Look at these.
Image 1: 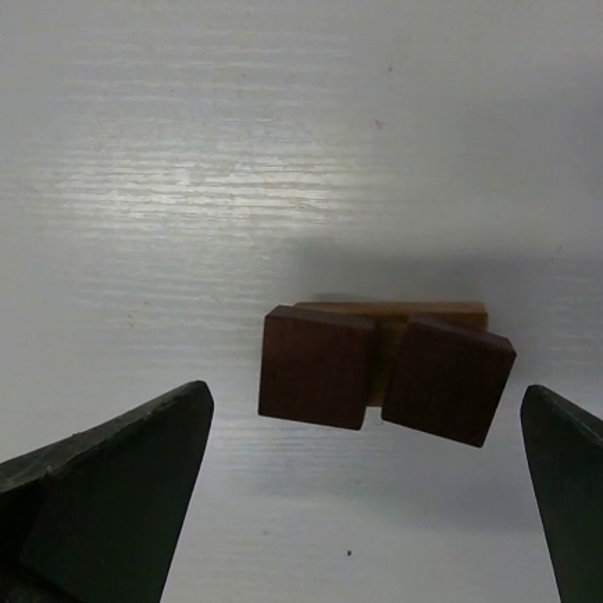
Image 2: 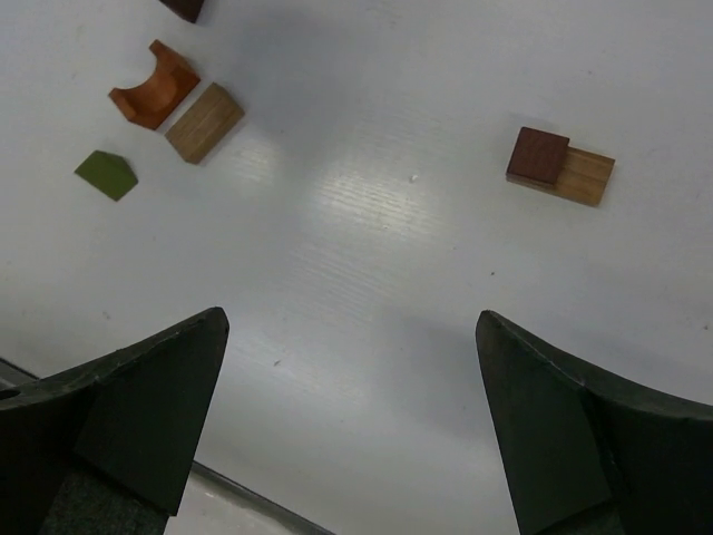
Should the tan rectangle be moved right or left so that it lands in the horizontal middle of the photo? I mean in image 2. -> Right.
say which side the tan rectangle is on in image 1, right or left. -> Right.
